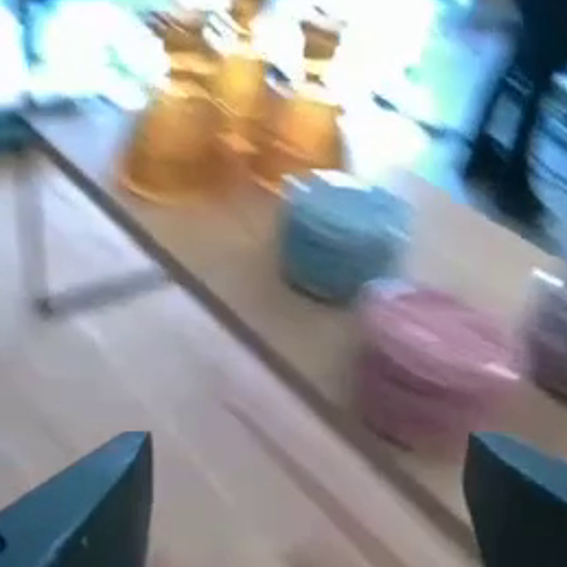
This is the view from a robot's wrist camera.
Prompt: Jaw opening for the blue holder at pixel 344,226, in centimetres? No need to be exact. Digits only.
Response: 6

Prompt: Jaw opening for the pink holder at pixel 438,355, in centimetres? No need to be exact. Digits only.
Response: 5

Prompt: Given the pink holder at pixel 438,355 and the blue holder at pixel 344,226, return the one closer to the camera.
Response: pink holder

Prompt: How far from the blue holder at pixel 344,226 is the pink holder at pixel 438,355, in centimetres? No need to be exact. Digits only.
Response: 9

